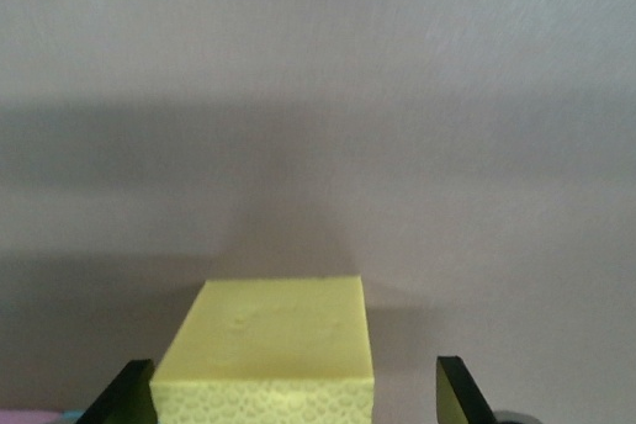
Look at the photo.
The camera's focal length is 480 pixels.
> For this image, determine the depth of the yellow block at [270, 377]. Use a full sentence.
The z-distance from the camera to the yellow block at [270, 377] is 12.1 centimetres.
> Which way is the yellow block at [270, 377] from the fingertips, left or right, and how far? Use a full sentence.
Compared with the fingertips, the yellow block at [270, 377] sits off to the side by 0.4 centimetres to the left.
